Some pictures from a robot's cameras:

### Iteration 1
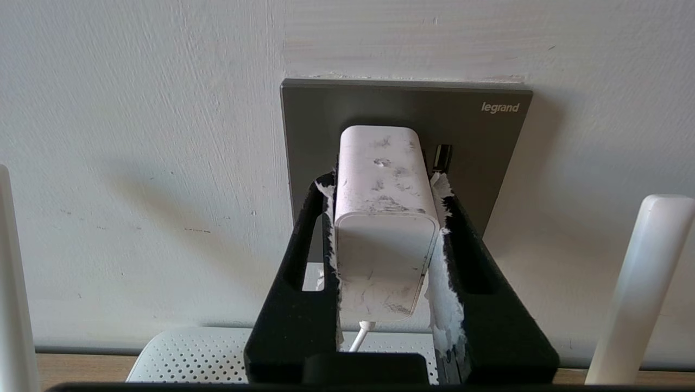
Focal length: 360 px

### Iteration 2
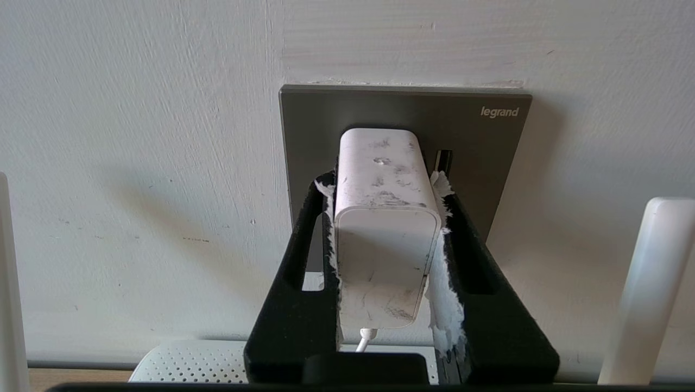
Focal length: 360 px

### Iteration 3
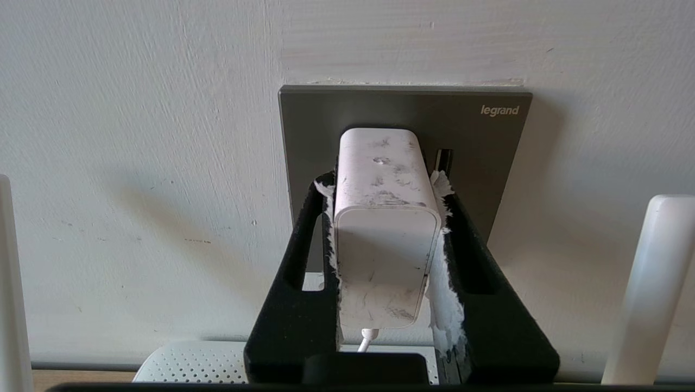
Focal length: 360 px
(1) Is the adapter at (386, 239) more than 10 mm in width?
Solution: yes
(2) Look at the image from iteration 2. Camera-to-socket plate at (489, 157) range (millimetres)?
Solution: approximately 144 mm
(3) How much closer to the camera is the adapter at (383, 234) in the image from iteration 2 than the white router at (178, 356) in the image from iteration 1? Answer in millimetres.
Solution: 112 mm
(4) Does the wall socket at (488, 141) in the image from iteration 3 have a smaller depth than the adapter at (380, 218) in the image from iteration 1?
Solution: no
